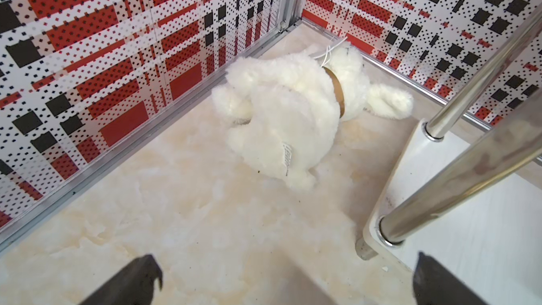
Forward gap along the approach axis between gripper tips and the white plush toy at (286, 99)?
Estimated 203 mm.
Measure the sideways offset of the white plush toy from the jaws.
It comes to 7 mm to the right.
